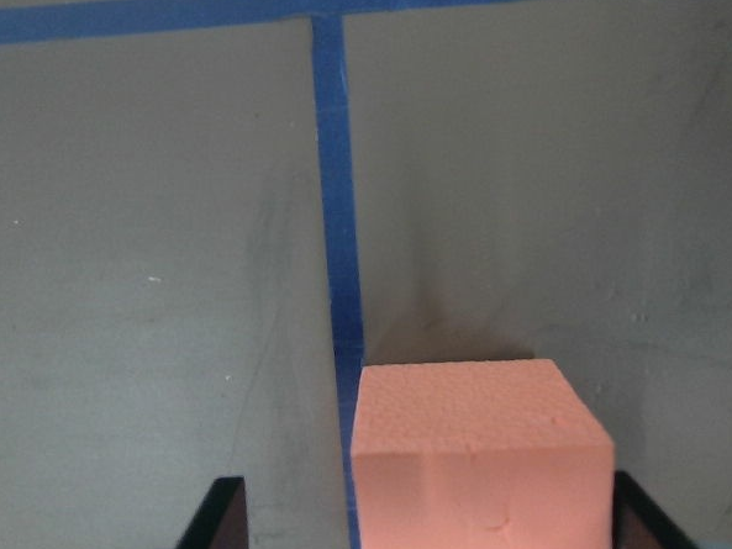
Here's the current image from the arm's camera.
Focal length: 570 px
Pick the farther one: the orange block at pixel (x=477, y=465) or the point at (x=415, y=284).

the point at (x=415, y=284)

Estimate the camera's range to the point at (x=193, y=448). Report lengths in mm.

190 mm

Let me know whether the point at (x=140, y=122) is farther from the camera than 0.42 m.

no

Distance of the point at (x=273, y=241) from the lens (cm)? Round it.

18 cm

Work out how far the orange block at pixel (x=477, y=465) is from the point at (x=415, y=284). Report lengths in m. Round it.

0.07 m

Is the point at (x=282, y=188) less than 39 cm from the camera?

yes

